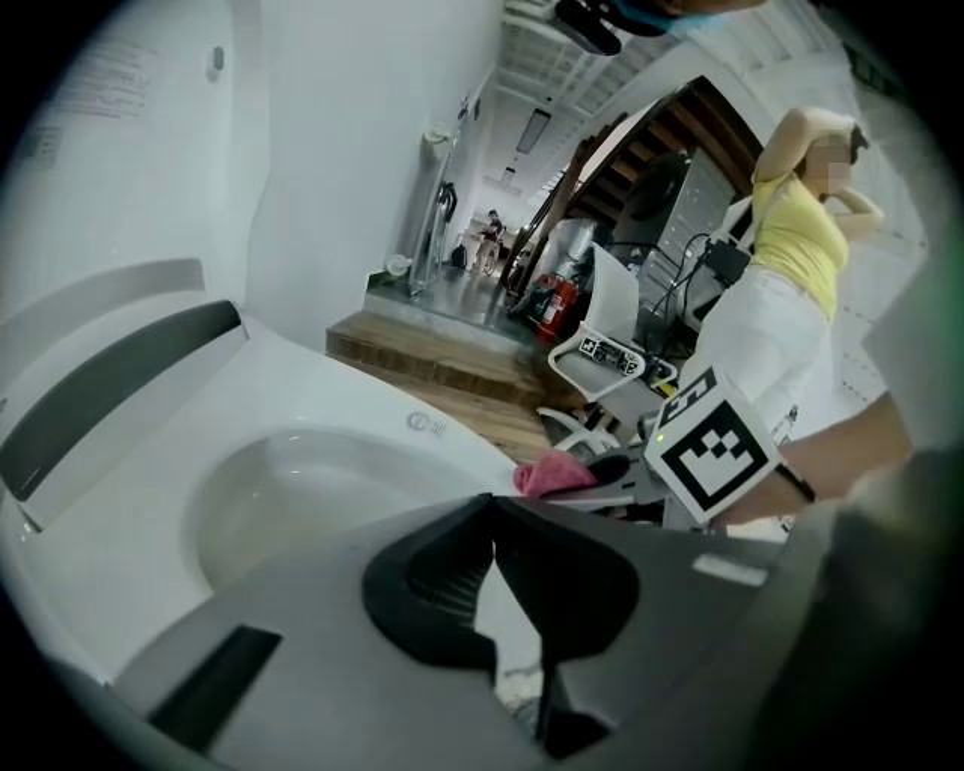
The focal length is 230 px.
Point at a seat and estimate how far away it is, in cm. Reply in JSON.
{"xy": [356, 416], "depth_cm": 25.1}
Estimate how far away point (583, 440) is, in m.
1.061
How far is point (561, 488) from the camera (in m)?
0.200
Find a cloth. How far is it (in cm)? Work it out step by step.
Pixel: (555, 476)
Opposite edges: (548, 451), (557, 491)
Size in pixels = sqrt((557 - 548)^2 + (491 - 451)^2) = 41 px
True size ≈ 3.9 cm
Depth = focal length * true size / size in pixels = 230 * 3.9 / 41 = 21.9 cm
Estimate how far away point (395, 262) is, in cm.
122.6
